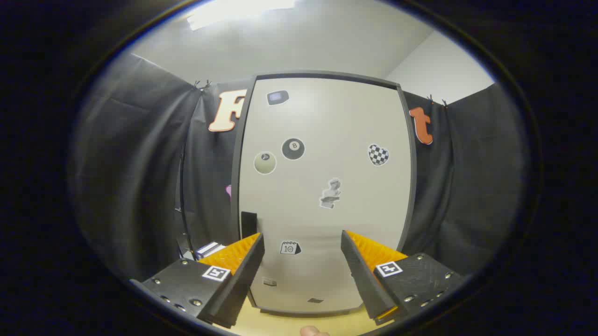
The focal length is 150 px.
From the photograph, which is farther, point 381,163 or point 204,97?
point 204,97

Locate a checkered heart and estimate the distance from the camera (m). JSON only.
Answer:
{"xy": [378, 154], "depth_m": 0.266}

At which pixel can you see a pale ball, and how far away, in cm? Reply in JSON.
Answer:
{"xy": [265, 163], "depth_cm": 28.2}

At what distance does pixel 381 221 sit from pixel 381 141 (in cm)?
18.2

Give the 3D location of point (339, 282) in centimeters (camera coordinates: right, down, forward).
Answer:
(8.4, 27.8, 25.3)

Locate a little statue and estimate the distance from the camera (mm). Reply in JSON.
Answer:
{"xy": [331, 193], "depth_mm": 269}

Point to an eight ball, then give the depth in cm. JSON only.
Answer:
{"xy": [293, 149], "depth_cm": 28.0}

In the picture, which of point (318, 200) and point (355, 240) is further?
point (318, 200)

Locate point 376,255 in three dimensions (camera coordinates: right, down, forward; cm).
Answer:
(5.8, 7.3, 9.3)

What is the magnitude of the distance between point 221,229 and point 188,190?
0.316 m

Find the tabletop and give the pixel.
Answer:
[289, 324]

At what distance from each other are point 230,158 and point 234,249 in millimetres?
710

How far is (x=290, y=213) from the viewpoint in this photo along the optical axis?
27.1cm

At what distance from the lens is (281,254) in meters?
0.265

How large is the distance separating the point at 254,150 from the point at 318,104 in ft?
0.547

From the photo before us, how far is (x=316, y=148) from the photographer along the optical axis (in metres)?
0.276

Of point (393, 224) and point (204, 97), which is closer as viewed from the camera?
point (393, 224)

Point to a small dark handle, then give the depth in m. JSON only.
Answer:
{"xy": [248, 225], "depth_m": 0.262}

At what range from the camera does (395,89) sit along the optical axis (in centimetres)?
26.3

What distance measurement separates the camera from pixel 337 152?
273 millimetres

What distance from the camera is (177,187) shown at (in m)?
0.671

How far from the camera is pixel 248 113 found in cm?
29.4

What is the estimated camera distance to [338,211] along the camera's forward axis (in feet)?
0.870
